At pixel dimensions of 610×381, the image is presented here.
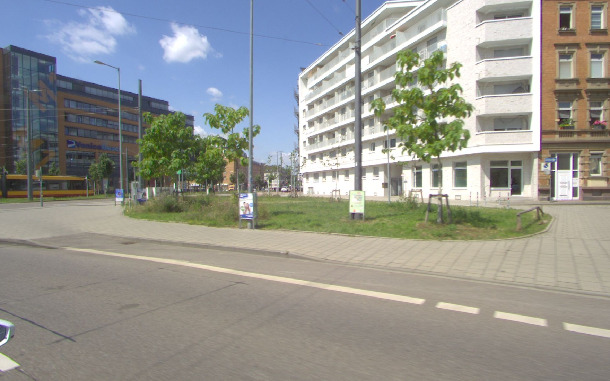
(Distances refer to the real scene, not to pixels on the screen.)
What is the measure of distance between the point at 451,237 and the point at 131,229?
1105 cm

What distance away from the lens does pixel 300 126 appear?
6348 centimetres

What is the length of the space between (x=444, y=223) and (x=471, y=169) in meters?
19.5

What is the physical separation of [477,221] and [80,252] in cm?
1328

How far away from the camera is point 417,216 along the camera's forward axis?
14.6m

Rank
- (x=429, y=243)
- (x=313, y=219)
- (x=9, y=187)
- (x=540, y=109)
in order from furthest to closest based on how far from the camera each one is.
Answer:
1. (x=9, y=187)
2. (x=540, y=109)
3. (x=313, y=219)
4. (x=429, y=243)

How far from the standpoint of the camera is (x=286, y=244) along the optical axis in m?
9.28

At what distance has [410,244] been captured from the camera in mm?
8903

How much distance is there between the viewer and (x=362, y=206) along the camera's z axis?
45.5 ft

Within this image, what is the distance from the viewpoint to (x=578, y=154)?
26.1m

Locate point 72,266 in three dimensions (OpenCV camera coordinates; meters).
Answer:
(-4.84, 1.53, 7.24)

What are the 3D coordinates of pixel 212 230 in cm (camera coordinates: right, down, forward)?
(-325, 135, 1206)

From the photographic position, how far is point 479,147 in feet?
89.0

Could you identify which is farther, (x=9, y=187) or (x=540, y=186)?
(x=9, y=187)

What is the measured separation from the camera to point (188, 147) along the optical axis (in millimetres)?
20980

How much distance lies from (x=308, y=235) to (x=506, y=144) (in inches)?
893

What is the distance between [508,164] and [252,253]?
26.7 m

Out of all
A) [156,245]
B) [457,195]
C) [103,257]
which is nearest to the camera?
[103,257]

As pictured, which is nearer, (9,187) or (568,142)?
(568,142)

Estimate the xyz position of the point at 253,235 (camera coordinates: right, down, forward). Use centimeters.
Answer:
(-164, 138, 1095)

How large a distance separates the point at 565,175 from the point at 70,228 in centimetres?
3230

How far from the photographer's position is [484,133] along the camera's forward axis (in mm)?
26807

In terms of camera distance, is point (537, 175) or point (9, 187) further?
point (9, 187)
